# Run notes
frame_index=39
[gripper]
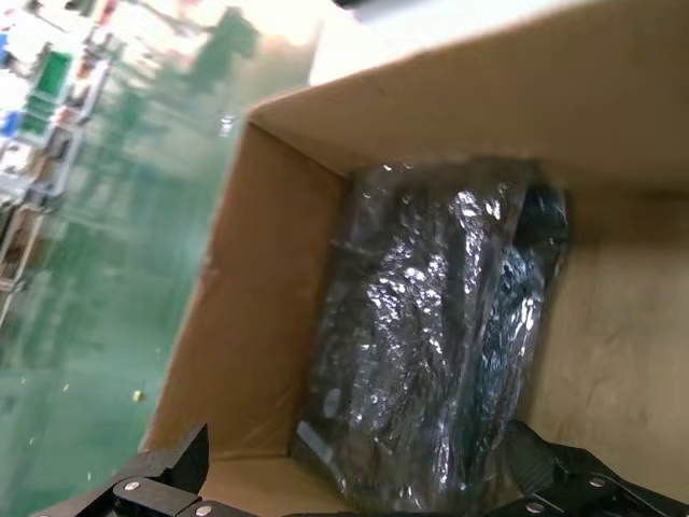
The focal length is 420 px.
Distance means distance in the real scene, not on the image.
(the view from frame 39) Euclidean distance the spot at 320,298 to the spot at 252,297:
6.7 cm
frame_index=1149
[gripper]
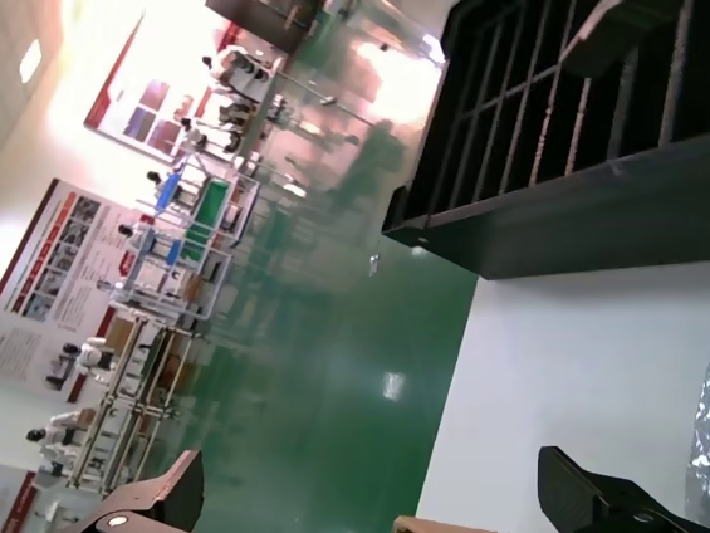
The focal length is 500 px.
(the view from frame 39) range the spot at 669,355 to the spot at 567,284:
6.3 cm
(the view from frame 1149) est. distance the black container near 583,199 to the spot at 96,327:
731.4 cm
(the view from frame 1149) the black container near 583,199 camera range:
35.4 cm
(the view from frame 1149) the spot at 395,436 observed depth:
234.5 cm
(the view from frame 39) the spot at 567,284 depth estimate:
26.3 cm
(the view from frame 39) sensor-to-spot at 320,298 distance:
35.0 cm
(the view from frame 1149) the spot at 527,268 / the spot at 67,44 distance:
779.8 cm
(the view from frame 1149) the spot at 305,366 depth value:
349.3 cm
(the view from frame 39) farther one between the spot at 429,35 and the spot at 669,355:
the spot at 429,35
